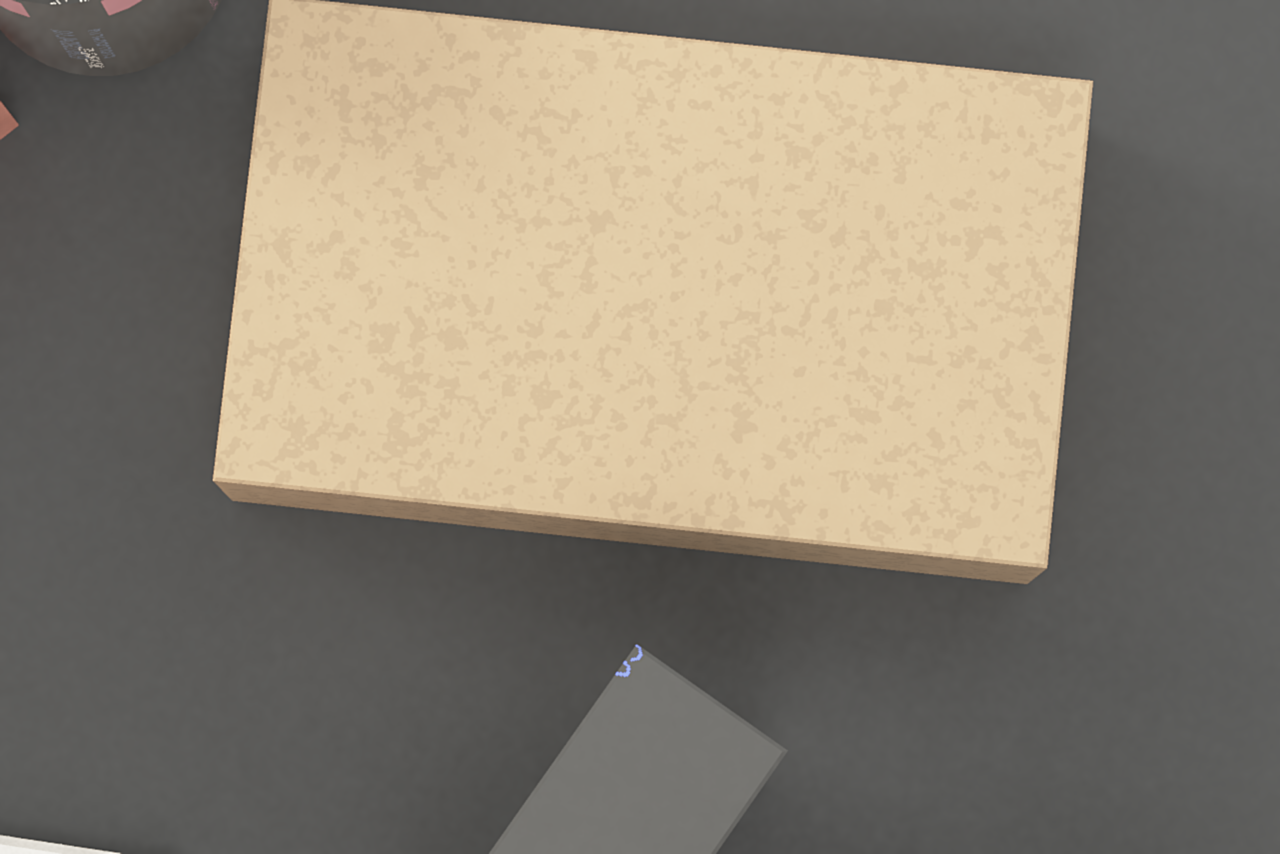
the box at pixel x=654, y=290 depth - 95 cm.
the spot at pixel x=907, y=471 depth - 95 cm.
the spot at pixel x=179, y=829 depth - 99 cm.
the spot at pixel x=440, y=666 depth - 99 cm.
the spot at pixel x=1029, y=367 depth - 95 cm.
